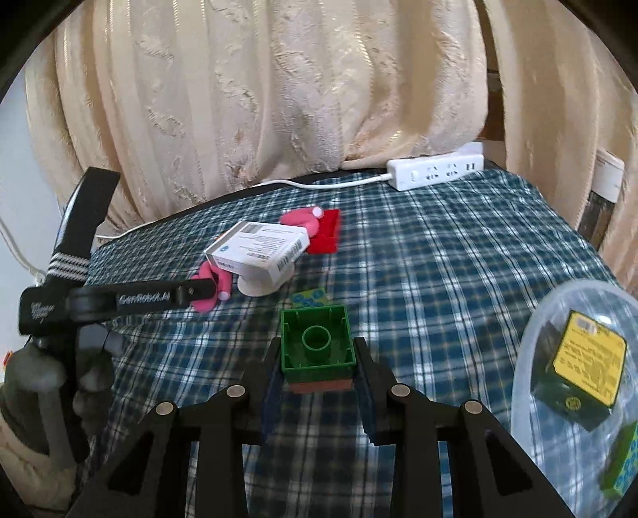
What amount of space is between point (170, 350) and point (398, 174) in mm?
371

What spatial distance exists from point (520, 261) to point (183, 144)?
0.604 metres

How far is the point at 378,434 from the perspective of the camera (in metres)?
0.065

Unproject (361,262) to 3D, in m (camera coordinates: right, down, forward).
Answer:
(0.041, -0.018, 0.244)

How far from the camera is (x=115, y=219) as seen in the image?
51.6 cm

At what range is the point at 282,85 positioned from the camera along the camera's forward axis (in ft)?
0.897

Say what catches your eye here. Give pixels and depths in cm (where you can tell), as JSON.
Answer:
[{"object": "green brick", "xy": [318, 345]}, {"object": "white power strip", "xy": [437, 171], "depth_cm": 33.1}, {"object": "yellow label", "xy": [578, 367]}, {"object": "box", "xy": [259, 249], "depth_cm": 22.3}, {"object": "clear plastic container", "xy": [534, 339]}]

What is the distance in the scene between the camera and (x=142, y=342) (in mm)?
225

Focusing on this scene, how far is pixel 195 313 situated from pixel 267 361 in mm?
184

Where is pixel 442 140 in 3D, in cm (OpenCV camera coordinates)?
(17.7, -20.5, 28.3)

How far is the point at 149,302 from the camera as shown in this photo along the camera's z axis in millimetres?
125

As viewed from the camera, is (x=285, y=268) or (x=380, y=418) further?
(x=285, y=268)

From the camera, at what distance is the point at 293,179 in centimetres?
46.3

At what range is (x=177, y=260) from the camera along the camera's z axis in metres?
0.343

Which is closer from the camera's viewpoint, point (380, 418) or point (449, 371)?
point (380, 418)

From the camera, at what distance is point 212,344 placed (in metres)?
0.206

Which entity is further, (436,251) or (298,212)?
(298,212)

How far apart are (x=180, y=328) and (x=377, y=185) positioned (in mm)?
351
